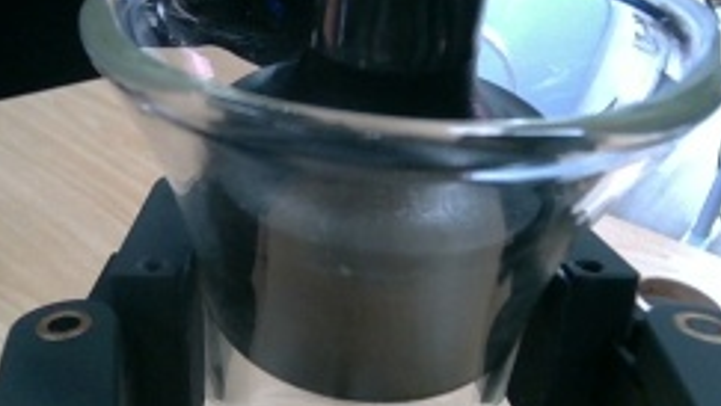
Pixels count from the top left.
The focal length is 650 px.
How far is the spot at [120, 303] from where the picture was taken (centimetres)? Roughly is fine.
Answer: 7
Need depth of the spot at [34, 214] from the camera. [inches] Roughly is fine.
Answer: 16
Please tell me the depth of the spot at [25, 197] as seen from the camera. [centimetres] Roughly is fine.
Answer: 43
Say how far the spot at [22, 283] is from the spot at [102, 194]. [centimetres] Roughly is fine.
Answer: 11
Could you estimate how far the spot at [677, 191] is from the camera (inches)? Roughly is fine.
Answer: 88
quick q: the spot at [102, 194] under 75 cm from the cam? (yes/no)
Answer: Yes
